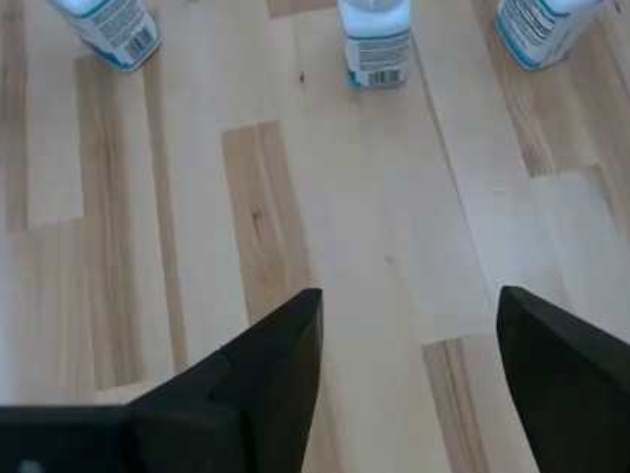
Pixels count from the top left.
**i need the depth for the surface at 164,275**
Looks like 29.1 cm.

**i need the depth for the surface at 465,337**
Looks like 26.1 cm.

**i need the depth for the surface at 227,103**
Looks like 31.5 cm.

